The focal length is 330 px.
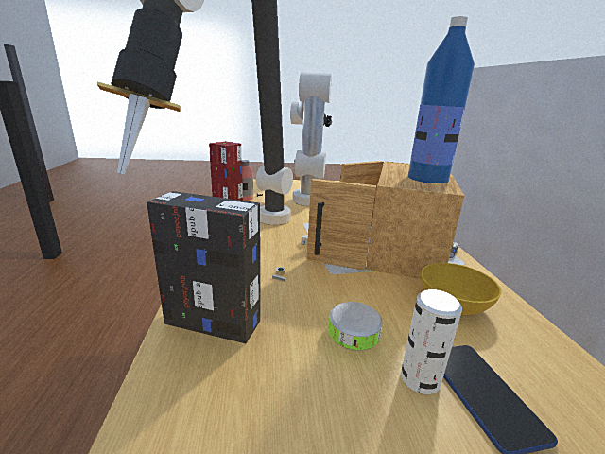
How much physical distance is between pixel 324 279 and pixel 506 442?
0.392 m

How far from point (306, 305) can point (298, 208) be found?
534 mm

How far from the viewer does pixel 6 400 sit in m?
1.204

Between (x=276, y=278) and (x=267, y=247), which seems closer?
(x=276, y=278)

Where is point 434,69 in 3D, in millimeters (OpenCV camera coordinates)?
(256, -305, 637)

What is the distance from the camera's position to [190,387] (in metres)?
0.430

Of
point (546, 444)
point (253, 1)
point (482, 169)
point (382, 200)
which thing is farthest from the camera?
point (482, 169)

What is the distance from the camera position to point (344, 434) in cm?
38.0

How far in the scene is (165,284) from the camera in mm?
506

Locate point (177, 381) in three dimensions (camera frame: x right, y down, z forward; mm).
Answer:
(-167, 206, 438)

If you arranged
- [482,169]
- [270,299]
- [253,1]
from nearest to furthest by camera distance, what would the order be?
[270,299], [253,1], [482,169]

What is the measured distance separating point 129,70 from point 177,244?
0.850 feet

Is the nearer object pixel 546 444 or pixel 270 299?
pixel 546 444

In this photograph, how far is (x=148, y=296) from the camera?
182.7 cm

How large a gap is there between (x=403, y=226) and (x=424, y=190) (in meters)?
0.084

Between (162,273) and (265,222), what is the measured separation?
47.0 centimetres

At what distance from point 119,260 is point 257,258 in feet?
6.684

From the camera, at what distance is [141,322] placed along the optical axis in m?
1.630

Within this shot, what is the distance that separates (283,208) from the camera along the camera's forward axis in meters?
0.969

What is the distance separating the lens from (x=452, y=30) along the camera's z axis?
0.623 metres

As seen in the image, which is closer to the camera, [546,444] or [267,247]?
[546,444]

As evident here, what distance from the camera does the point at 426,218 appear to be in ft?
2.158

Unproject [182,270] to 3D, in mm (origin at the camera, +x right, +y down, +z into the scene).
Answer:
(-177, 64, 486)
